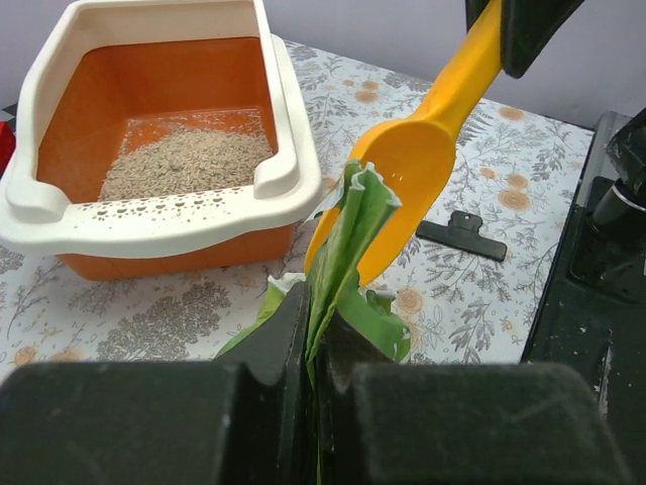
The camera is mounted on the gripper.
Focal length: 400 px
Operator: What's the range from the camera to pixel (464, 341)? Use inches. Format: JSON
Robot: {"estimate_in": 14.8}
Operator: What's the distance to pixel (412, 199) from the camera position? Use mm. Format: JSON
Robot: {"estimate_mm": 240}
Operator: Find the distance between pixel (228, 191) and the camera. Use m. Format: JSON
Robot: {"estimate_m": 0.350}
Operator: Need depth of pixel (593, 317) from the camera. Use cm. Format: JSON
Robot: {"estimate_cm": 39.8}
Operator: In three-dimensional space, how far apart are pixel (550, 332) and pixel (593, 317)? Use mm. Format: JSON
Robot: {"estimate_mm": 53}
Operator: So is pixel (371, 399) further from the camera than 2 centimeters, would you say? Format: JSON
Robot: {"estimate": true}
